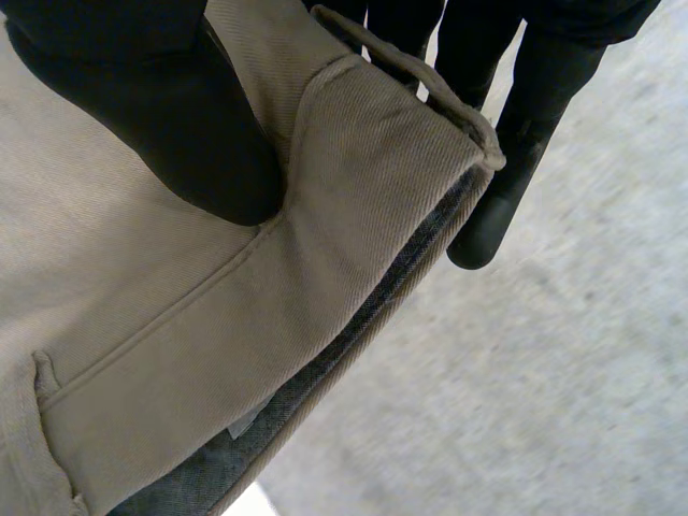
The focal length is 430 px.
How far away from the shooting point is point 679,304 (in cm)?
56.3

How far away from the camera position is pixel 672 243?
1.875 feet

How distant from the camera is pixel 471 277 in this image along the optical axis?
65.3 cm

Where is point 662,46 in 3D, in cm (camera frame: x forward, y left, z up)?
(59.0, -45.3, 29.2)

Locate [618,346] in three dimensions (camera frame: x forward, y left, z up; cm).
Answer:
(58.1, -38.6, -12.8)

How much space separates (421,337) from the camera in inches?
26.16

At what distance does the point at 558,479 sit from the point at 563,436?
5.9cm

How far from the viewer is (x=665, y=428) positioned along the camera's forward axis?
0.555 metres

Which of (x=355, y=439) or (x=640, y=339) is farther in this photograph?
(x=355, y=439)

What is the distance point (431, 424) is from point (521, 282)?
25.4 centimetres

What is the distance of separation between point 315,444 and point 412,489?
0.165m

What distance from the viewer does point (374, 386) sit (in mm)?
675

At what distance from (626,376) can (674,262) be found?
6.63 inches

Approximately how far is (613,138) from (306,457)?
677mm

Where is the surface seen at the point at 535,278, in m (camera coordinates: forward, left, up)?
(0.624, -0.289, -0.036)

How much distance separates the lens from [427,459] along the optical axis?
0.638 metres

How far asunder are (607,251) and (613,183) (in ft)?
0.322

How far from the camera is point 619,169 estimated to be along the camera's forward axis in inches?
23.62

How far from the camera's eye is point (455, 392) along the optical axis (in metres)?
0.639
